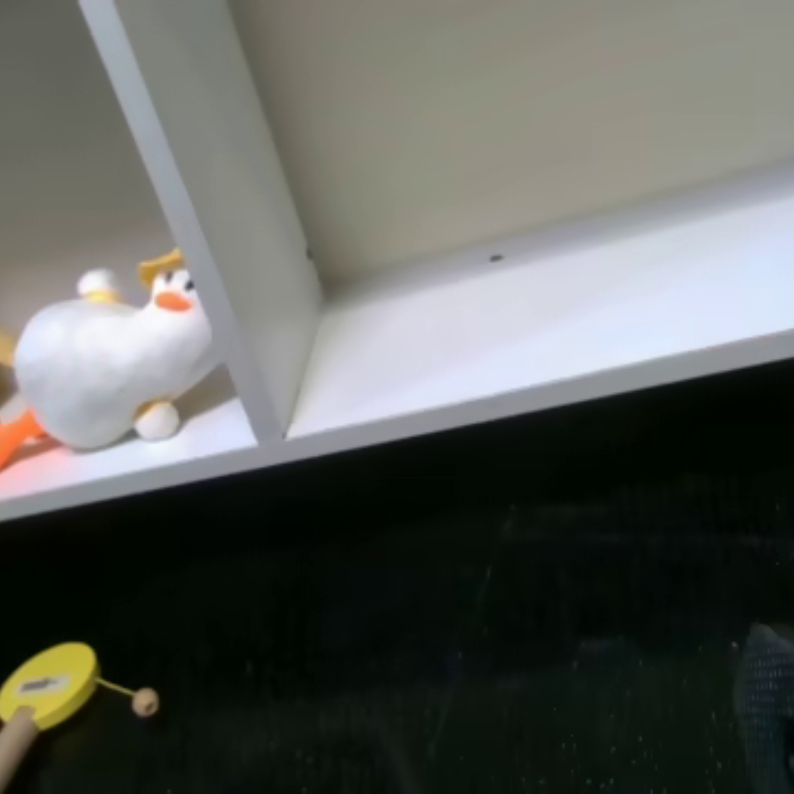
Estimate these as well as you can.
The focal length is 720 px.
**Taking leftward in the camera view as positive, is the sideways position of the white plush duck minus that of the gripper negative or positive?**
Positive

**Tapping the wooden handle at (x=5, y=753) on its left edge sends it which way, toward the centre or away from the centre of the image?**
Toward the centre

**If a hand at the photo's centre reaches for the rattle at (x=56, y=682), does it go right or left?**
Left

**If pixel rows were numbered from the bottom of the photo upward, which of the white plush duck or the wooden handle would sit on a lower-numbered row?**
The wooden handle

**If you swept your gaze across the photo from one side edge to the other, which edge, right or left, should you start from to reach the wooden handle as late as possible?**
Right

